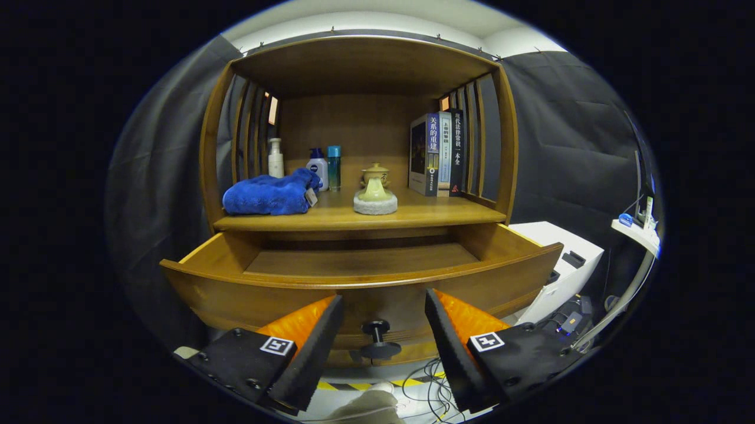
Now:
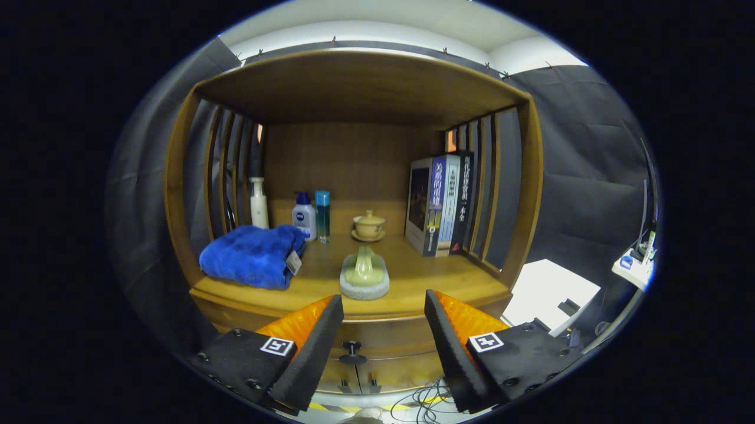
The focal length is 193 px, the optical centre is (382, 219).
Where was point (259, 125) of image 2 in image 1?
[275, 98]
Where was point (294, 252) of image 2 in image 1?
[311, 189]
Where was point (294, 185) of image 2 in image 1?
[307, 146]
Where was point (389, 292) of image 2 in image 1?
[398, 212]
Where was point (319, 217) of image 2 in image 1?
[331, 168]
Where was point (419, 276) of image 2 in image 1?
[425, 205]
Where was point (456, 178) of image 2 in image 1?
[449, 129]
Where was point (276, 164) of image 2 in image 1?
[290, 130]
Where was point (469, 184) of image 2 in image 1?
[460, 134]
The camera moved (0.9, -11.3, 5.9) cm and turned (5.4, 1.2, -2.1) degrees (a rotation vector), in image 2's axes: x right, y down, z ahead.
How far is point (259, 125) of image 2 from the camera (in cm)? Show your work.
Same point in image 1: (275, 98)
Lens distortion: too large to triangulate
Estimated depth ≈ 39.8 cm
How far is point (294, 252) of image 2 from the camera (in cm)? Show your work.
Same point in image 1: (311, 189)
Lens distortion: too large to triangulate
Estimated depth ≈ 33.5 cm
